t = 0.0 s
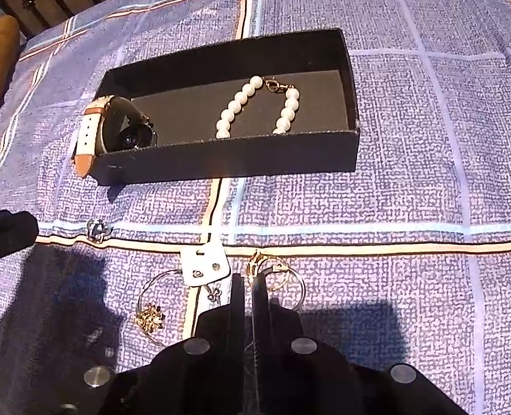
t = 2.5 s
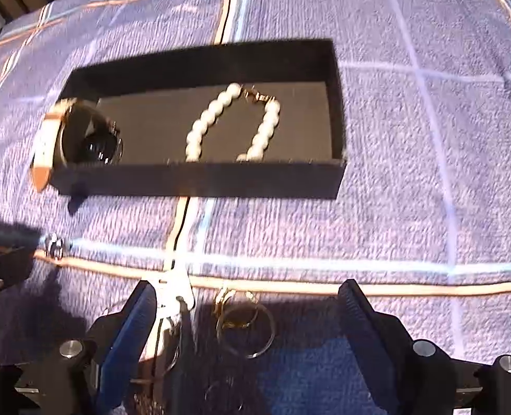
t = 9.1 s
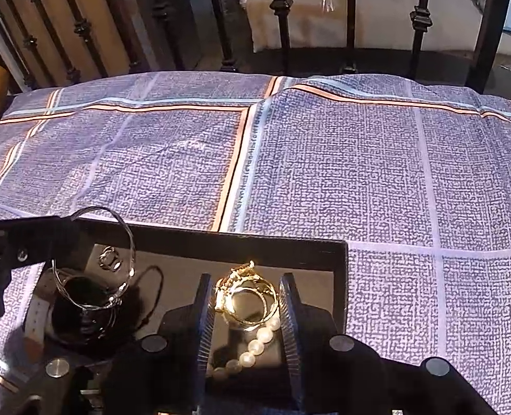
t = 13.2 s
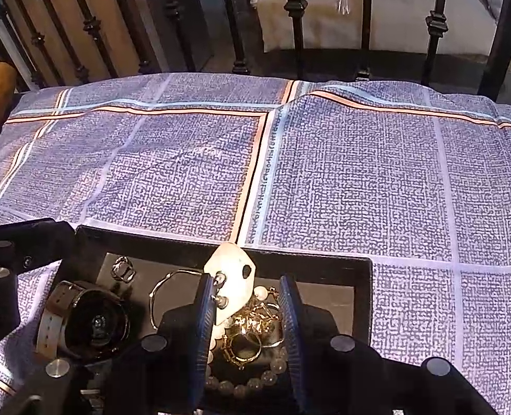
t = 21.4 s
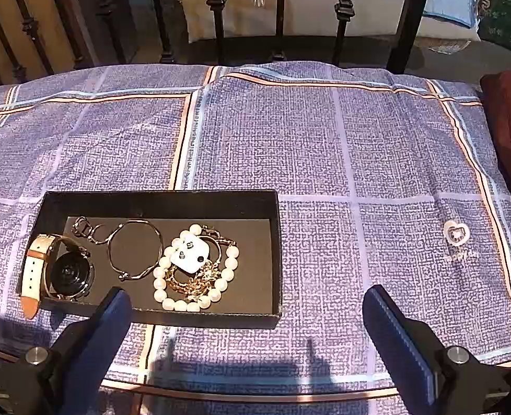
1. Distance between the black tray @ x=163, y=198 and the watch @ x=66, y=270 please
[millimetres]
107
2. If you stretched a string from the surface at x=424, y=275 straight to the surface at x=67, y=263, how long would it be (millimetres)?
302
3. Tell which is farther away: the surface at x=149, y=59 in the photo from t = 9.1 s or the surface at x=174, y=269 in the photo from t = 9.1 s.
surface at x=149, y=59 in the photo from t = 9.1 s
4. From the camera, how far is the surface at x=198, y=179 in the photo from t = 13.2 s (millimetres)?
267
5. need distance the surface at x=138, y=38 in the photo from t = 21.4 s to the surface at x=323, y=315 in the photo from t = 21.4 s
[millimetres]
1482
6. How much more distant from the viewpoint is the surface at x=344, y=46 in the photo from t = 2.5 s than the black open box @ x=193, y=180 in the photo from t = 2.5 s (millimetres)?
55
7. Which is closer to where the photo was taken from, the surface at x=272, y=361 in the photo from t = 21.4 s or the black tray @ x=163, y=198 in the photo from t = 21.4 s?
surface at x=272, y=361 in the photo from t = 21.4 s
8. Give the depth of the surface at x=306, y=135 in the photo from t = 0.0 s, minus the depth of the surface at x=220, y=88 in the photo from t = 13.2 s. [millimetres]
-182
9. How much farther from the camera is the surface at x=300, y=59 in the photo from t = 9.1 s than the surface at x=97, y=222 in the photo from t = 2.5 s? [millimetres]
804
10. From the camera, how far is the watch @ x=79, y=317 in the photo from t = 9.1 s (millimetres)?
189
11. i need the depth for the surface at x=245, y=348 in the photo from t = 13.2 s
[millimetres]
188
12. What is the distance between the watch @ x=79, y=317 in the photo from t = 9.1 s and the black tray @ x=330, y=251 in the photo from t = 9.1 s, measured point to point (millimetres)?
173
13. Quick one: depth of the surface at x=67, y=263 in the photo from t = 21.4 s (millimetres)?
238
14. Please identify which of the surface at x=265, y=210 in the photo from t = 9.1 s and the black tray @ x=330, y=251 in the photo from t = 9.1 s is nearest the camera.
black tray @ x=330, y=251 in the photo from t = 9.1 s
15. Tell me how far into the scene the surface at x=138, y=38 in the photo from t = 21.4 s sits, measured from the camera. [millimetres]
1275
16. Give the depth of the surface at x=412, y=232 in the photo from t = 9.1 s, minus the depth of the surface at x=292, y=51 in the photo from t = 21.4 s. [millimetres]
-892
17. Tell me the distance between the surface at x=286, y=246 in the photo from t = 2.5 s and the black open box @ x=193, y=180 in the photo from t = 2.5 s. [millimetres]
63
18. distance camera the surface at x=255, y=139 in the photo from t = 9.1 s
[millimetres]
285
